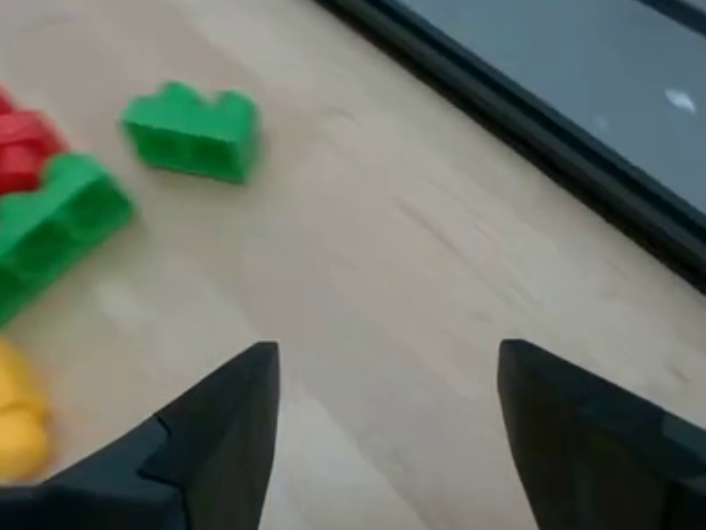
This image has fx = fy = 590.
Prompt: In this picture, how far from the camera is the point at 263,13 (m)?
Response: It's 0.352 m away.

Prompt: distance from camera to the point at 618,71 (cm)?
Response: Maybe 136.0 cm.

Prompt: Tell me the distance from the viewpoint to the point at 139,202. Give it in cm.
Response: It's about 30.0 cm away.

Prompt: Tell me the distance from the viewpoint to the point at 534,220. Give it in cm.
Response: Roughly 28.1 cm from the viewpoint.

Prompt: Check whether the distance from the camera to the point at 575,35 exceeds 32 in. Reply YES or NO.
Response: YES.

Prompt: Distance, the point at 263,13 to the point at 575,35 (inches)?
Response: They're about 50.2 in apart.

